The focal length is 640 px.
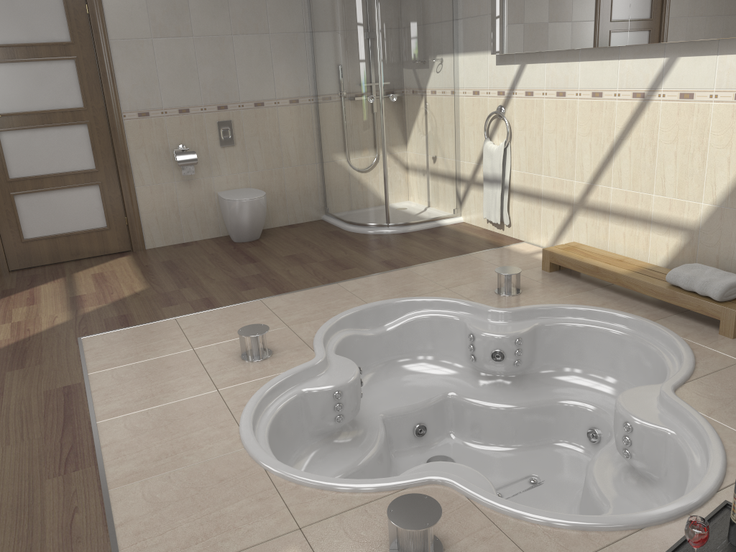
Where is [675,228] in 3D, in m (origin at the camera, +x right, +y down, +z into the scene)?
(1.67, -0.26, 3.46)

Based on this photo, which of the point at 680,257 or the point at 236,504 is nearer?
the point at 236,504

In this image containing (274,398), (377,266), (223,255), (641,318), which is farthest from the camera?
(223,255)

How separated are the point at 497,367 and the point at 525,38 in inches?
86.3

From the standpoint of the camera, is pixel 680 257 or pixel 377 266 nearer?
pixel 680 257

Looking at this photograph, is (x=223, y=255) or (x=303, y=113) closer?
(x=223, y=255)

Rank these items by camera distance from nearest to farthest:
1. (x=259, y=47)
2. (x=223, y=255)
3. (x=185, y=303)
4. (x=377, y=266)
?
(x=185, y=303) → (x=377, y=266) → (x=223, y=255) → (x=259, y=47)

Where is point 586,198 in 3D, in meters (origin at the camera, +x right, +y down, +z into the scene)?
(1.38, -0.49, 4.01)

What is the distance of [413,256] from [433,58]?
1.57 meters

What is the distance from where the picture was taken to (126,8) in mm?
4597

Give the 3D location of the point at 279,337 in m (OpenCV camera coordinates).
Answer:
(-0.45, 0.31, 3.24)

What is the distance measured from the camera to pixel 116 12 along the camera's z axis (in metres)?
4.58

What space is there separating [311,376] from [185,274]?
1843mm

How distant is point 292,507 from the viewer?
1976mm

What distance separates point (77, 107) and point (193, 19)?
108cm

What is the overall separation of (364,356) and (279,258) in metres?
1.38

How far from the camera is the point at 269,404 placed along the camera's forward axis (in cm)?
269

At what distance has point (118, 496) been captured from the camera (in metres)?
2.08

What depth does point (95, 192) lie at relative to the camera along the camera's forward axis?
4.85 metres

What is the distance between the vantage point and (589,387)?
331 centimetres

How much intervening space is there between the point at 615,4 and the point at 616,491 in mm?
2511

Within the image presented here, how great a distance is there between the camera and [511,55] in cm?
438

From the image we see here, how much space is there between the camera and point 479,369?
345cm
